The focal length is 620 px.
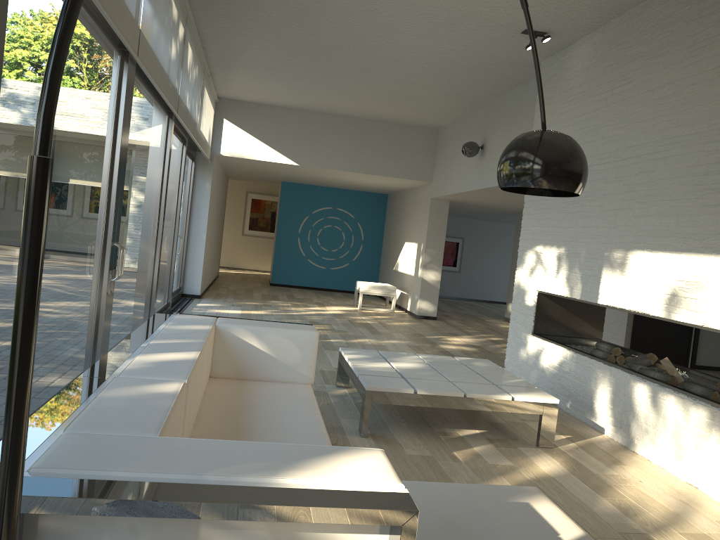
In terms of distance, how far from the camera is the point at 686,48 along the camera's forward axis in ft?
12.8

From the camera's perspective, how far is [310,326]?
3416mm

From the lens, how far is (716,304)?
11.2 feet

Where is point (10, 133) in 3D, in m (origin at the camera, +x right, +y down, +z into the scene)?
(-1.22, -0.45, 2.18)

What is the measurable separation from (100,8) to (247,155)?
6684 millimetres

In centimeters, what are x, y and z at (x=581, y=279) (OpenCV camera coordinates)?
(172, 14, 485)

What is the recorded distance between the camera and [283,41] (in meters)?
6.27

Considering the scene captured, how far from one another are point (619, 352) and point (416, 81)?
3933 millimetres

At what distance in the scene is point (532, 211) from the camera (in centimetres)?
583

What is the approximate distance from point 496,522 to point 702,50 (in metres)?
3.24

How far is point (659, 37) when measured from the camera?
13.7 ft

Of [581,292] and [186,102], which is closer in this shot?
[581,292]

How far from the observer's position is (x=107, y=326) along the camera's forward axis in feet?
12.5

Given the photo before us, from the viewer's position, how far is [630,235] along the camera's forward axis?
14.0 ft

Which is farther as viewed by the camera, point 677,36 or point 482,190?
point 482,190

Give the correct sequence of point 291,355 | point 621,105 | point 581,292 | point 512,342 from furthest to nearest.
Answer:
point 512,342 → point 581,292 → point 621,105 → point 291,355

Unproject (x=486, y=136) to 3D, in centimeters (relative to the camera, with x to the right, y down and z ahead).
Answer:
(157, -156, 774)

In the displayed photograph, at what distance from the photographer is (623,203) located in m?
4.40

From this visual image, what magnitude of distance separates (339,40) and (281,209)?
722cm

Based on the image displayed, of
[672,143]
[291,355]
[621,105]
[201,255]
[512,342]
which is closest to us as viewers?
[291,355]

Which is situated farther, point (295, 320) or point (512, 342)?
point (295, 320)

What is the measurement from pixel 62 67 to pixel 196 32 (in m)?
5.92

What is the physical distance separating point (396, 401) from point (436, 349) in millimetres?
3539
